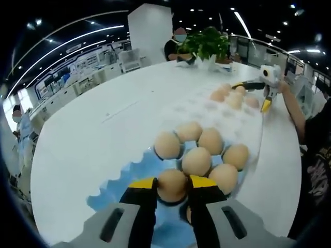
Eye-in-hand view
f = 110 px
Judging by eye, the blue scalloped tray at x=124, y=178 is 143 mm from the camera.
The front-to-back separation from the egg at x=173, y=185 back to the seated person at x=171, y=48 is 1276 mm.
Looking at the potted plant at x=206, y=43 and the surface at x=96, y=55, the one further back is the surface at x=96, y=55.
For the broad round white table at x=98, y=139 versus the surface at x=159, y=142, closer to the camera is the surface at x=159, y=142.
Relative to the camera, the surface at x=152, y=42 sits at a depth of 2558 mm.
